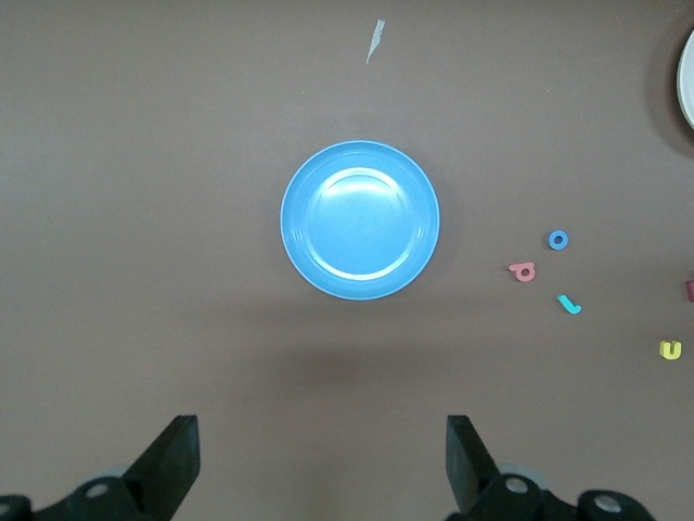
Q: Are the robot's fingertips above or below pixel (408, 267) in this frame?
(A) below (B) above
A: A
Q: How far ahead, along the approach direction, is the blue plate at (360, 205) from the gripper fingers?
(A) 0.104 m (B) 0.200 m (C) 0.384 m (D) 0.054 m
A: C
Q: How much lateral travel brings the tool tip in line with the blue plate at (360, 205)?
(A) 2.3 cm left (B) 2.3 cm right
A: B
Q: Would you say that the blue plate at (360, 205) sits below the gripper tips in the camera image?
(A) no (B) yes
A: A
